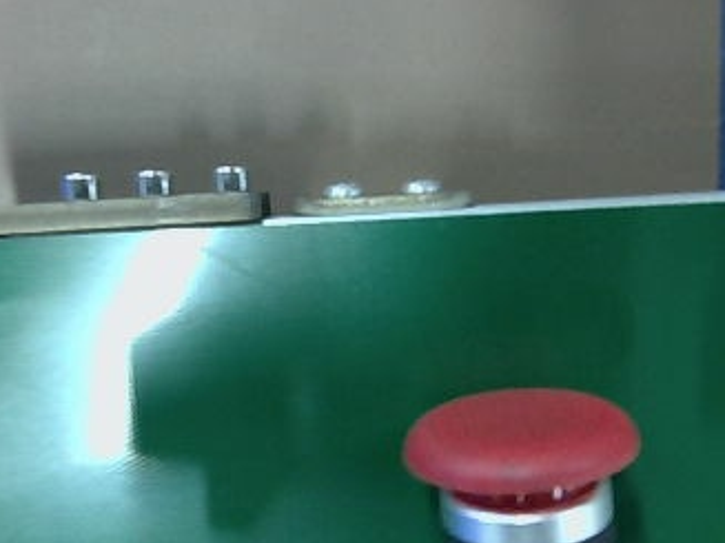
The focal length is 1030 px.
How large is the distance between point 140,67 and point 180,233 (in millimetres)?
75

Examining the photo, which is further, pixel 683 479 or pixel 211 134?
pixel 211 134

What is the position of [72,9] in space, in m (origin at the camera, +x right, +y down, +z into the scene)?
(-0.070, -0.063, 0.247)

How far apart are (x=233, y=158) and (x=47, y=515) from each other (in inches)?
3.82

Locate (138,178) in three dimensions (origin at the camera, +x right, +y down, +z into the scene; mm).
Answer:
(-54, -23, 248)

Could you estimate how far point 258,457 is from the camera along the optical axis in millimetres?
196

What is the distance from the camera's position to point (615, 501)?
0.20m

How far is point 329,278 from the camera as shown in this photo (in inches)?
7.56

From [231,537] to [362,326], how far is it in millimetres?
49

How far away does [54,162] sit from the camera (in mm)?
251

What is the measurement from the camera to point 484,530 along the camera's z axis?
0.19 metres

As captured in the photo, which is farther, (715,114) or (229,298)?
(715,114)

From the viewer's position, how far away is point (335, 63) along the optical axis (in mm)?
248

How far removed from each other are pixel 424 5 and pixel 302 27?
0.097ft

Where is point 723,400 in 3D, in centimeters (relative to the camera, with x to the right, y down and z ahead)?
(6.8, 2.4, 19.5)

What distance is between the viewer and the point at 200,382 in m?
0.19

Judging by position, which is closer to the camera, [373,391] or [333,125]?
[373,391]

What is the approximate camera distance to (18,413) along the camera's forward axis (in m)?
0.19

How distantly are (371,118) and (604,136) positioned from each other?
0.06 meters

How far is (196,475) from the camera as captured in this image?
0.20 metres

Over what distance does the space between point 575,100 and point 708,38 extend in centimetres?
3.5
